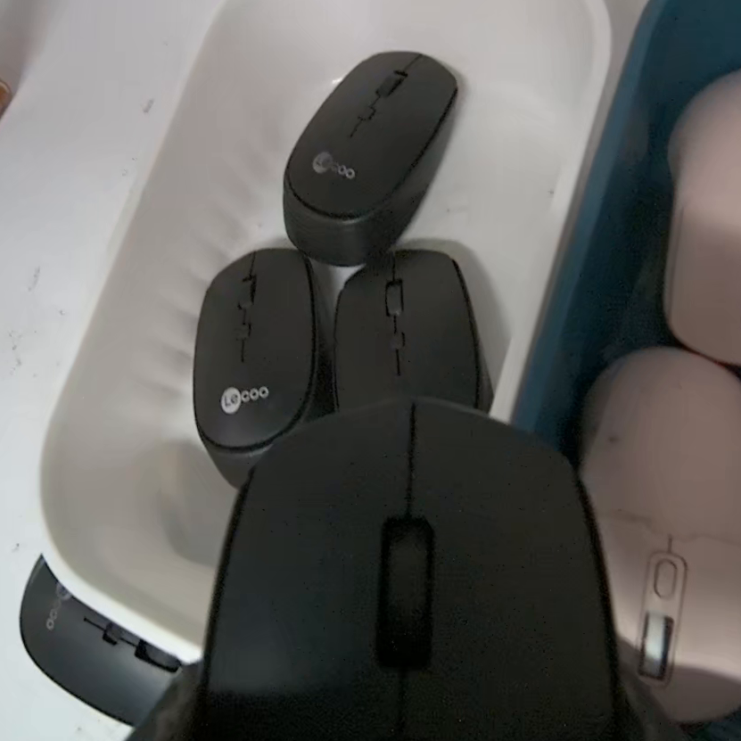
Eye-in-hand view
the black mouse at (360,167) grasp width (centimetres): 5.8
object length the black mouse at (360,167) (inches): 3.8
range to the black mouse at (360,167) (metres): 0.243
